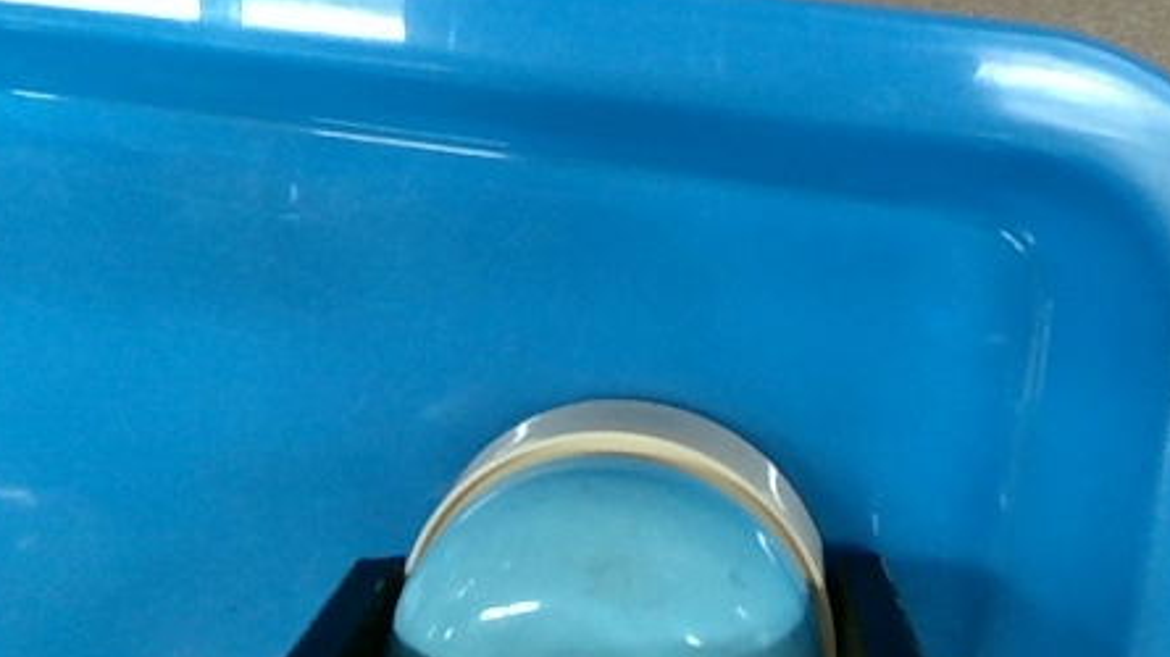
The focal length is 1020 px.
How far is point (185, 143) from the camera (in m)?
0.16
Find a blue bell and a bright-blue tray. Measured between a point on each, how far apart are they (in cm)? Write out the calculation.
Blue bell: at (616, 563), depth ≈ 12.2 cm
Bright-blue tray: at (627, 198), depth ≈ 15.3 cm
Difference in the image plane ≈ 4.5 cm
Depth difference = 15.3 − 12.2 = 3.1 cm
Total distance = √(difference in the image plane² + depth difference²) = √(4.5² + 3.1²) = 5.5 cm
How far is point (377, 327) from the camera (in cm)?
16.0
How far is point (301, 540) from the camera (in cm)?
16.5
